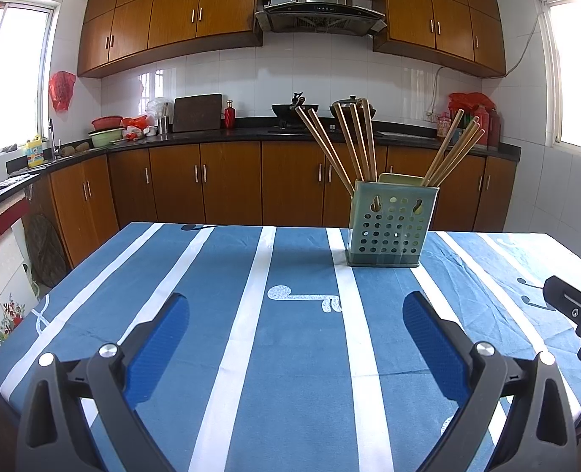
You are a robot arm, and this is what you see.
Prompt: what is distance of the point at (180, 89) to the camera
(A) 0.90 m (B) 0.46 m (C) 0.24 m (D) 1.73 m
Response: D

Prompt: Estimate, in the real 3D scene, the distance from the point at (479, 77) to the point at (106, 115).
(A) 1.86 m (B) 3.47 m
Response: B

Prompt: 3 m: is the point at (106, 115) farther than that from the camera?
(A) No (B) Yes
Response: A

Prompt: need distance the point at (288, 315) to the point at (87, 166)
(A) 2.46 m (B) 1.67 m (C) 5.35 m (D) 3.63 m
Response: B

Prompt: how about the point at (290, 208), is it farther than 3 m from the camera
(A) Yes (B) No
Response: B

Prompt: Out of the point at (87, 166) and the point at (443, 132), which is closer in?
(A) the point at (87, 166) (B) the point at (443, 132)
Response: A

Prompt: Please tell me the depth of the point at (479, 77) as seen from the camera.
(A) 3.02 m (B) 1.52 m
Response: B

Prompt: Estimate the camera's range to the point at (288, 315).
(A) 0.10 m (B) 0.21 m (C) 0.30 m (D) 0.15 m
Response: C

